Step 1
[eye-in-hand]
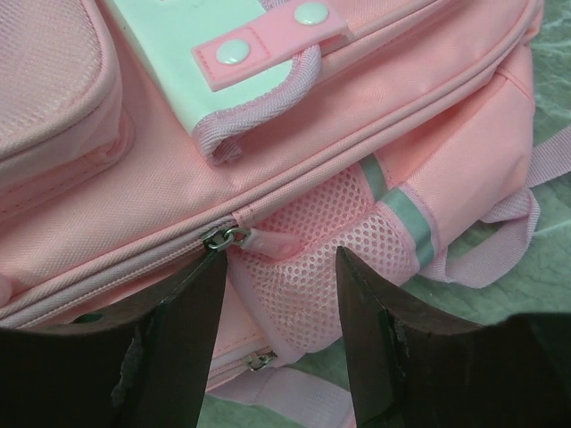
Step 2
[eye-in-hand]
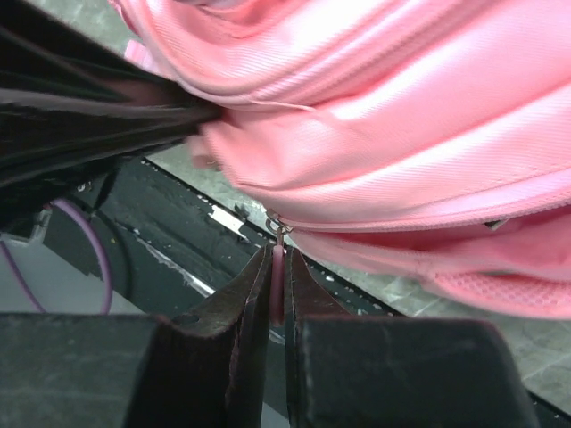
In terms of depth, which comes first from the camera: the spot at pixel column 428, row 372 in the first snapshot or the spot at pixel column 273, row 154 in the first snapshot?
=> When the spot at pixel column 428, row 372 in the first snapshot and the spot at pixel column 273, row 154 in the first snapshot are compared by distance to the camera, the closer is the spot at pixel column 428, row 372 in the first snapshot.
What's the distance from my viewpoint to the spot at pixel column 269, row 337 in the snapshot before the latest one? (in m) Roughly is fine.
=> In camera coordinates, the spot at pixel column 269, row 337 in the snapshot before the latest one has a depth of 0.15 m.
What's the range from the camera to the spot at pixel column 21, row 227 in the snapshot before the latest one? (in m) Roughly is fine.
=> The spot at pixel column 21, row 227 in the snapshot before the latest one lies at roughly 0.11 m from the camera.
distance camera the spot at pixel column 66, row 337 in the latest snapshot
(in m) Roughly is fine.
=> The spot at pixel column 66, row 337 in the latest snapshot lies at roughly 0.03 m from the camera.
